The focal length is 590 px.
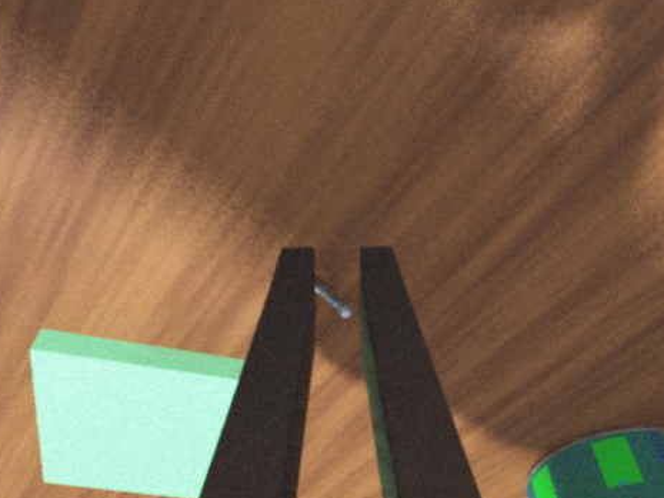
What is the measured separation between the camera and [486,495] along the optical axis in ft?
0.868

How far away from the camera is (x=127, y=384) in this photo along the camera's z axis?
0.653 ft

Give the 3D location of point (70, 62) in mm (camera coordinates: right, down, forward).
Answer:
(-60, -43, 136)

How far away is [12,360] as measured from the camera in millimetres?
204

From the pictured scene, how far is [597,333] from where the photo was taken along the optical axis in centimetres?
19.5

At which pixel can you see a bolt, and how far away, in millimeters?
[334, 300], 181 millimeters

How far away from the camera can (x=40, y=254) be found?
0.570 feet

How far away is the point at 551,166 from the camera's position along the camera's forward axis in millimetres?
153

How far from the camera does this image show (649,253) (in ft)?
0.567

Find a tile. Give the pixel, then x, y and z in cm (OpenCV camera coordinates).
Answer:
(129, 413), at (-7.1, 5.7, 20.9)

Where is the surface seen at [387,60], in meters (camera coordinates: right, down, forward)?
(0.013, -0.044, 0.135)

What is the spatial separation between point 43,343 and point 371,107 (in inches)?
5.08

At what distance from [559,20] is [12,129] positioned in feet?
0.436

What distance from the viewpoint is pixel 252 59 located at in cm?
13.5
